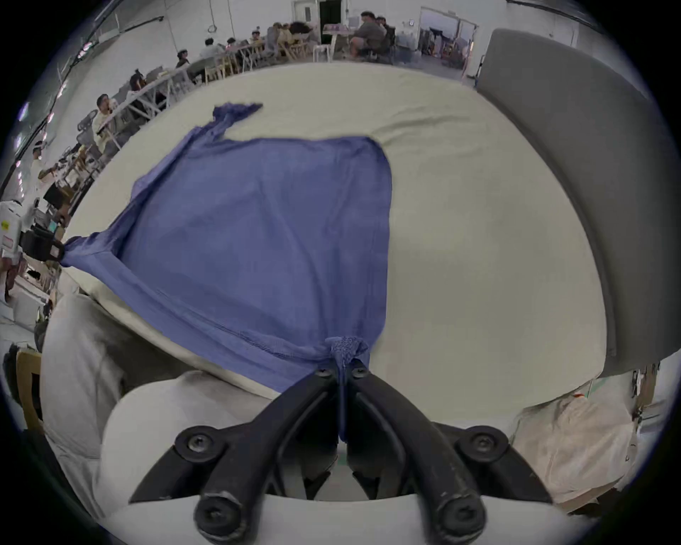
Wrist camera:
> Depth of pixel (284, 264) from the viewer?
[A] 93 cm
[B] 44 cm
[C] 20 cm
[D] 10 cm
C
> Depth of pixel (342, 132) from the viewer?
[A] 32 cm
[B] 66 cm
A
> Depth of pixel (262, 127) from the viewer?
[A] 34 cm
[B] 19 cm
[C] 11 cm
A
